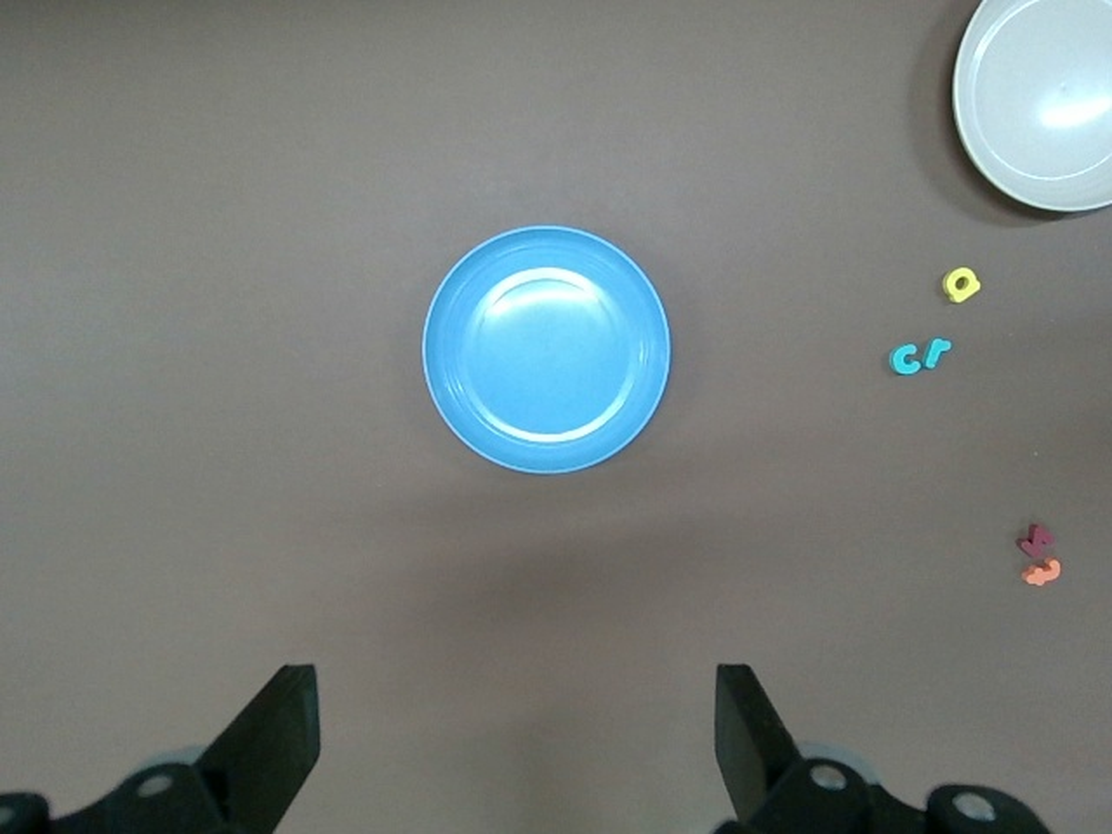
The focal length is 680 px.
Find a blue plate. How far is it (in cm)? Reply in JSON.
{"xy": [546, 325], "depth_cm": 55.5}
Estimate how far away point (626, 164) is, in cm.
54.0
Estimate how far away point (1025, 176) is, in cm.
53.7
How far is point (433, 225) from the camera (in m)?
0.546
